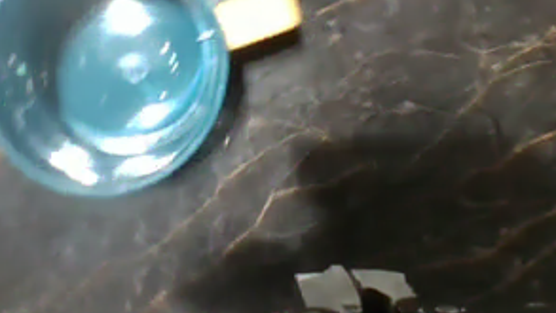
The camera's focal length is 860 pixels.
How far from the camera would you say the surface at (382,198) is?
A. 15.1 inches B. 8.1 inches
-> A.
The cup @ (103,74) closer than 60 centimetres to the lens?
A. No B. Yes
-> B.
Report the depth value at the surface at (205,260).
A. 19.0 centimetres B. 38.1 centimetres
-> B.
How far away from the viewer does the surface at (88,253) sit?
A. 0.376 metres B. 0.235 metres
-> A.
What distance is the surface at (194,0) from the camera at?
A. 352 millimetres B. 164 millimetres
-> A.
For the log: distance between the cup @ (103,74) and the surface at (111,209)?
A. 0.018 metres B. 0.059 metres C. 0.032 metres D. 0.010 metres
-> B.
